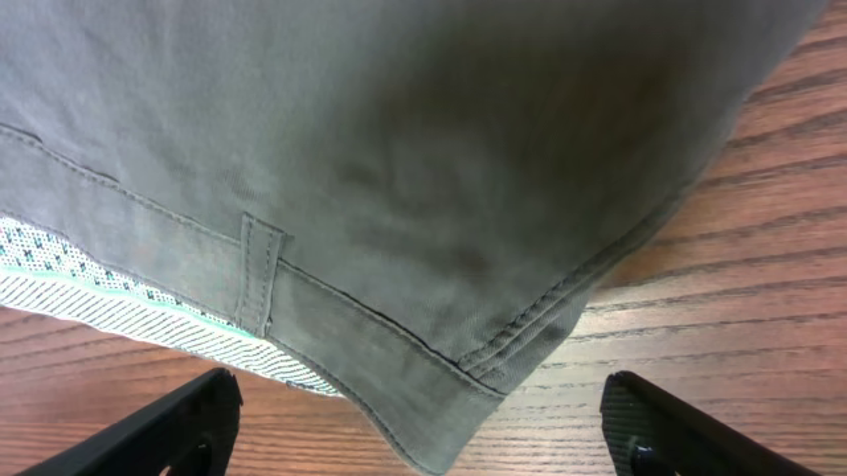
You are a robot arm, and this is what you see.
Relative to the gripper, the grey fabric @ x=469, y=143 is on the right.
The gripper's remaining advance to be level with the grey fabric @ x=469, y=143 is 2.6 cm.
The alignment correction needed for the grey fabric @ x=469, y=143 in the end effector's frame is 1.1 cm right and 5.0 cm up.
